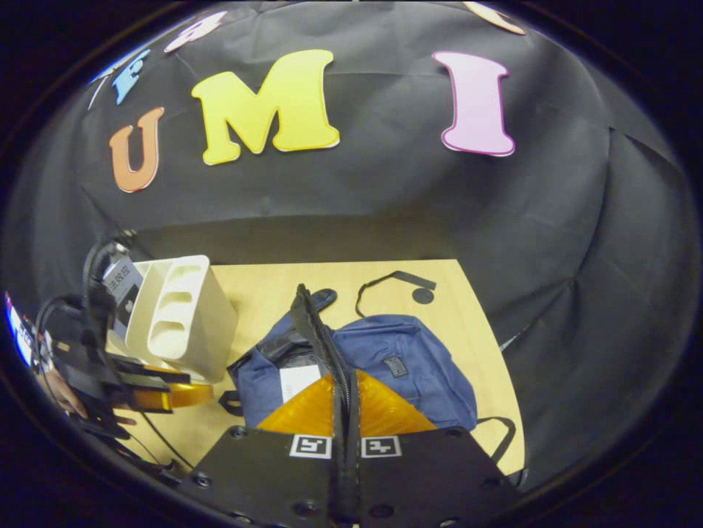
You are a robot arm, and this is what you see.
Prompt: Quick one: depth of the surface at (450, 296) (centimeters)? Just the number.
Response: 58.7

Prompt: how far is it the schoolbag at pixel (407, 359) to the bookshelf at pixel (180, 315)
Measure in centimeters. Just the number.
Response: 42.8

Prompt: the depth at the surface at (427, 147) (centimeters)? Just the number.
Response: 46.2

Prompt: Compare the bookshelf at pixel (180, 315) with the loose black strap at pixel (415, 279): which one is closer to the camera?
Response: bookshelf

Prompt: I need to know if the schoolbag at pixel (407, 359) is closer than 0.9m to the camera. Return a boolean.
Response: True

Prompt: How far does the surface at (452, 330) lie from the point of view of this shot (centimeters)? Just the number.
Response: 49.5

